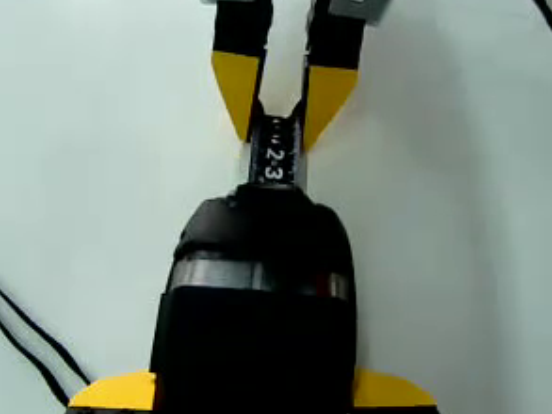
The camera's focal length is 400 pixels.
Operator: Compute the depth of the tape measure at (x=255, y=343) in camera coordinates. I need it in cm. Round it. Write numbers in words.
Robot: Eight centimetres
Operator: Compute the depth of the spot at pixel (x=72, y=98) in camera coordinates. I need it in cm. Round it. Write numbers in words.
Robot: Twenty centimetres
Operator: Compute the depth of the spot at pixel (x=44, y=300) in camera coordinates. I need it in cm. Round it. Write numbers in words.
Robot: Fifteen centimetres
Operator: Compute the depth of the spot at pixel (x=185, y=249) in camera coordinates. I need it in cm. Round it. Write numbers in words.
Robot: Ten centimetres
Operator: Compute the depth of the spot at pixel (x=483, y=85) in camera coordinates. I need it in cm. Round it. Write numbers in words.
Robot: Twenty centimetres
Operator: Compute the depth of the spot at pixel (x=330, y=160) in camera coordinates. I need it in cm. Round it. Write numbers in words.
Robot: Eighteen centimetres
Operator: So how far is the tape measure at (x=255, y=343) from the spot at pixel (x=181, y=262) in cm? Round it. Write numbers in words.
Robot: Three centimetres
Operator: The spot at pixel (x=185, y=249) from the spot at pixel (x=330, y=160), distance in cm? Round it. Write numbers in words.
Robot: Ten centimetres
